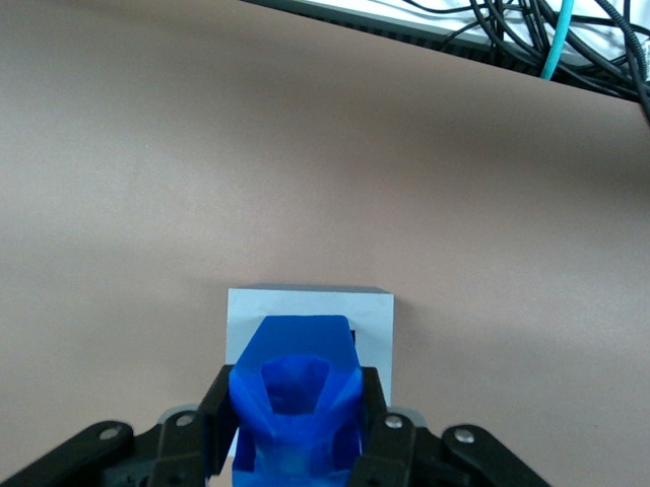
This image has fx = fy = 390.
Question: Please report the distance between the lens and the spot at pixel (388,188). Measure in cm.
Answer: ~30 cm.

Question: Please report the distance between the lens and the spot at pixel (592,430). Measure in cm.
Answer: ~28 cm.

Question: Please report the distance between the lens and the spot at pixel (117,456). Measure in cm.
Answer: ~10 cm.

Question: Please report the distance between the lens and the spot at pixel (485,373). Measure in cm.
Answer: ~29 cm.

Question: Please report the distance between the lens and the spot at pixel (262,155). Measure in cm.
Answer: ~30 cm.

